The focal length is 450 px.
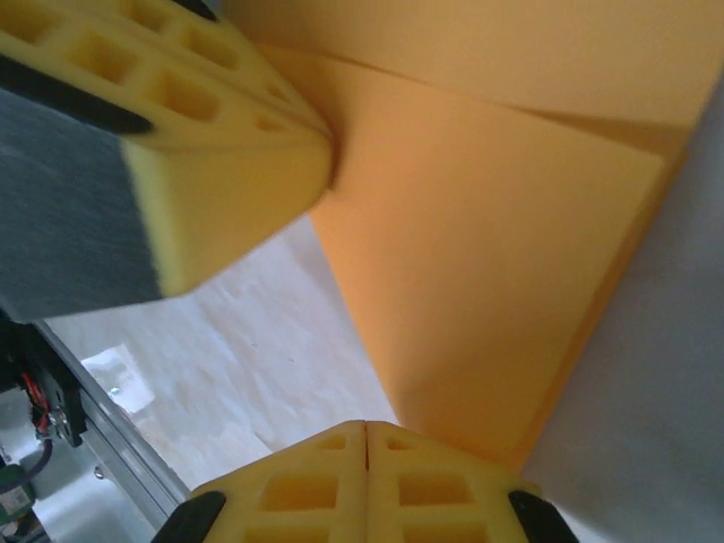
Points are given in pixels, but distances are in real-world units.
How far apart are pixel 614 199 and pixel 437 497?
0.175 ft

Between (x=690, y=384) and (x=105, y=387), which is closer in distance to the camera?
(x=690, y=384)

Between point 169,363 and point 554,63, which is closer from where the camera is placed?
point 554,63

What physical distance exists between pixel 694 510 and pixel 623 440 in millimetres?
14

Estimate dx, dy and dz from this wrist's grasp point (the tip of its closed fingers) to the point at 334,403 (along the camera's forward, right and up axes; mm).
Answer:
(30, -8, 0)

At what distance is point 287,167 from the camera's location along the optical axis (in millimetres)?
81

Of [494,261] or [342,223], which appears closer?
[494,261]

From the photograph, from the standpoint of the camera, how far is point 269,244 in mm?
119

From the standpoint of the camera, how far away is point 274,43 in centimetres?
9.5

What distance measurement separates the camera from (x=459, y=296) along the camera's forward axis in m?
0.082

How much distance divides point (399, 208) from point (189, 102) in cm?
4.2

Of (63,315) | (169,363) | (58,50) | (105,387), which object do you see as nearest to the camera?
(58,50)

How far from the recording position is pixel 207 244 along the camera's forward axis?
0.078 metres

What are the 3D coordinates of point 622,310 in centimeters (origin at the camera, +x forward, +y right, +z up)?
(6.9, 4.1, -0.5)

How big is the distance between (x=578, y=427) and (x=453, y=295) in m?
0.032

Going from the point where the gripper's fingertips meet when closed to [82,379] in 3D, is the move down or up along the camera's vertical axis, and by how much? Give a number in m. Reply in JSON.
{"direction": "down", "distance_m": 0.032}

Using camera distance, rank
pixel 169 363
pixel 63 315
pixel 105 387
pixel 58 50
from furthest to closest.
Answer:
pixel 105 387
pixel 169 363
pixel 63 315
pixel 58 50

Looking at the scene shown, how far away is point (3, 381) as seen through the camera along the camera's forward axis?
32.9cm

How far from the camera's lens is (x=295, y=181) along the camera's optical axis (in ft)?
0.280

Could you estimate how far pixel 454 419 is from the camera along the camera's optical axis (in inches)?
3.60

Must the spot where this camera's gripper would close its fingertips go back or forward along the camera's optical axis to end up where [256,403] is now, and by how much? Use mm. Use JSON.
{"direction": "forward", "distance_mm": 57}

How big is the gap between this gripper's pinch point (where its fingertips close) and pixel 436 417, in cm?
1.6

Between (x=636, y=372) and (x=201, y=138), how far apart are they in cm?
7.7

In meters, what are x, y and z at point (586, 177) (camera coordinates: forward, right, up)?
(0.064, 0.032, 0.014)

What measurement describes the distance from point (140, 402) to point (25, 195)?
0.619ft

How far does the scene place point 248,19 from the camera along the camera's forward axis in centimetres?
9.7

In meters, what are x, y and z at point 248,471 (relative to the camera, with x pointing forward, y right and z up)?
(0.070, -0.018, -0.031)
